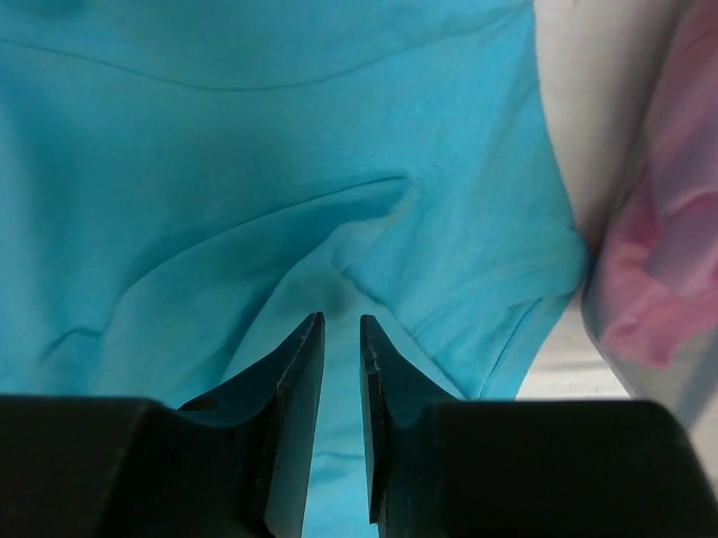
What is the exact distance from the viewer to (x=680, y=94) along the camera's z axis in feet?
0.461

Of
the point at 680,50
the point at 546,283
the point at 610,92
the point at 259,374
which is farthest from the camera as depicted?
the point at 546,283

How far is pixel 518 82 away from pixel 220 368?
16.1 cm

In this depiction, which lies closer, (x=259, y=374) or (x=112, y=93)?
(x=259, y=374)

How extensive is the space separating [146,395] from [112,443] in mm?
165

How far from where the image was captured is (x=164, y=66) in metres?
0.129

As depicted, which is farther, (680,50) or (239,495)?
(680,50)

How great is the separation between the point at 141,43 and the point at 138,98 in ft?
0.053

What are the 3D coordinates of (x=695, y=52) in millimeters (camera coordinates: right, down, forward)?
(107, -72, 139)

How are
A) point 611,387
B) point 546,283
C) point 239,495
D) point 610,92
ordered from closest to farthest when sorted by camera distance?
point 239,495 → point 610,92 → point 546,283 → point 611,387

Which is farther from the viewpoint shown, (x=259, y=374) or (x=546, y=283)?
(x=546, y=283)

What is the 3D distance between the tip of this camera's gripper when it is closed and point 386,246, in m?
0.043

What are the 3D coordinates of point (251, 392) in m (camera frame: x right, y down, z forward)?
(-0.020, 0.022, 0.083)

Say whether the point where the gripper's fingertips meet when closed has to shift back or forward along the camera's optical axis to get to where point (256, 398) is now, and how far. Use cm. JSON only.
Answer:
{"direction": "back", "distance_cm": 6.9}

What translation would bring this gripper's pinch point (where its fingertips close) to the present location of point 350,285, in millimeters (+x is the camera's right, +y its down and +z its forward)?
(3, -13, 32)

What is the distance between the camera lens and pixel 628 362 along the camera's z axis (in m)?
0.184

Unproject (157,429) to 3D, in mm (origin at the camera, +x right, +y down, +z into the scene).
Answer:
(-19, 15, 41)

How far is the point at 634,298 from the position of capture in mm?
173

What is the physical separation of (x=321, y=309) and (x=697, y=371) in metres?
0.126

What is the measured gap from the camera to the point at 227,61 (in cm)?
13.1

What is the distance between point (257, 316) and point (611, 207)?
0.157 metres

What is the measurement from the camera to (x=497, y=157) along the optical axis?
16.8 cm

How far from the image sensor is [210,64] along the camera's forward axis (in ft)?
0.430

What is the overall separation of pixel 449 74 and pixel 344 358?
122 mm

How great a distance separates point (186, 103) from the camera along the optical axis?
13.7 cm

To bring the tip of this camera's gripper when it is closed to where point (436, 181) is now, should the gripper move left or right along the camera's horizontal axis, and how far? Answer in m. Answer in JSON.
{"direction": "right", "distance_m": 0.036}

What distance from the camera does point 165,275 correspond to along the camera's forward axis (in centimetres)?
16.4
